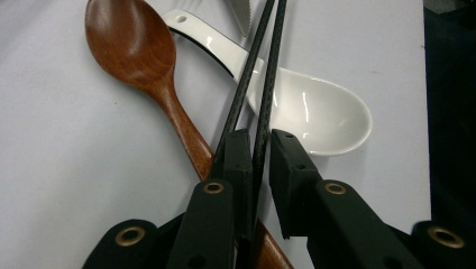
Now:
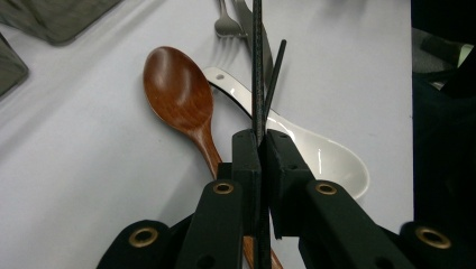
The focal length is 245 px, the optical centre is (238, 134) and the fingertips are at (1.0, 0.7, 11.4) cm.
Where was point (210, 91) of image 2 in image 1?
[172, 38]
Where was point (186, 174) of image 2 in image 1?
[149, 138]
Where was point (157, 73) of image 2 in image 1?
[105, 23]
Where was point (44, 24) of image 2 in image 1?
out of view
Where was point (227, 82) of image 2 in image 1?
[191, 25]
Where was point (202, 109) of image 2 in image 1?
[163, 60]
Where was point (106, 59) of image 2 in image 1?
[45, 16]
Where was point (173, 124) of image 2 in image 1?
[127, 81]
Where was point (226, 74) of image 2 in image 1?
[190, 16]
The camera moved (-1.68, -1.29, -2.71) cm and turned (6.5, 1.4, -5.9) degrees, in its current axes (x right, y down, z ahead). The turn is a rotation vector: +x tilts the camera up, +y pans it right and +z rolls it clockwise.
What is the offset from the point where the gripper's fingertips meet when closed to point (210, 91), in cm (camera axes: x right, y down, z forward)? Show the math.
Same point in image 1: (172, 38)
Lens distortion: small
Without the rotation = (172, 38) rotated by (-6.5, -1.4, 5.9) degrees = (177, 62)
Disparity in x = 177 - 210 = -33 px
Pixels from centre = 177 - 238 = -61 px
Depth = (focal length × move right - pixels from centre × move ahead) / disparity = (245 × (-1.68) - (-61) × (-2.71)) / (-33) = (-411.6 - 165.31) / (-33) = -576.91 / (-33) = 17.5 cm
Right of the camera = (x - centre x) × depth / focal length = (210 - 238) × 17.5 / 245 = -2.0 cm
Down from the camera = (y - centre y) × depth / focal length = (91 - 134) × 17.5 / 245 = -3.1 cm
From the fingertips = (right, down, depth) - fingertips = (-2.0, -3.1, 17.5) - (1.0, 0.7, 11.4) = (-3.0, -3.8, 6.1) cm
If I closed now, would that point be between the fingertips? no
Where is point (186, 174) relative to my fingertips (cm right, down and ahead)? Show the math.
Same point in image 1: (149, 138)
Lens distortion: small
Without the rotation = (149, 138) rotated by (-6.5, -1.4, 5.9) degrees = (140, 156)
Disparity in x = 140 - 186 = -46 px
Pixels from centre = 140 - 238 = -98 px
Depth = (focal length × move right - pixels from centre × move ahead) / disparity = (245 × (-1.68) - (-98) × (-2.71)) / (-46) = (-411.6 - 265.58) / (-46) = -677.18 / (-46) = 14.7 cm
Right of the camera = (x - centre x) × depth / focal length = (186 - 238) × 14.7 / 245 = -3.1 cm
Down from the camera = (y - centre y) × depth / focal length = (174 - 134) × 14.7 / 245 = 2.4 cm
From the fingertips = (right, down, depth) - fingertips = (-3.1, 2.4, 14.7) - (1.0, 0.7, 11.4) = (-4.1, 1.7, 3.3) cm
If I closed now, would that point be between the fingertips? no
